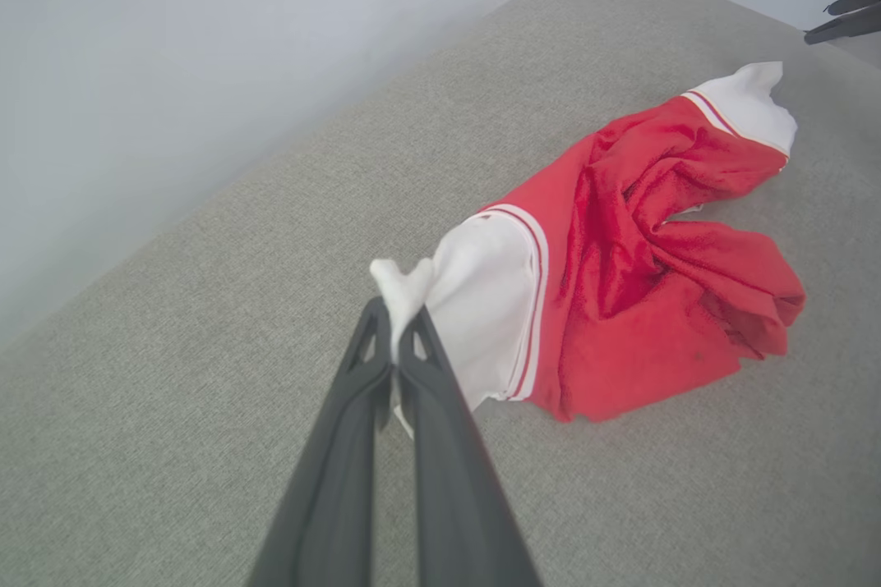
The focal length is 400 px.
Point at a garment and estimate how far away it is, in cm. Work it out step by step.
Pixel: (602, 304)
Edge pixels: (568, 150), (669, 396)
Span in pixels = √((669 − 568)² + (396 − 150)²) = 266 px
Physical span ≈ 16.7 cm
Depth = focal length × physical span / span in pixels = 400 × 16.7 / 266 = 25.1 cm
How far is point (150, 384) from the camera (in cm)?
25.5
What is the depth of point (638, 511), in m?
0.21
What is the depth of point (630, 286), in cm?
23.0
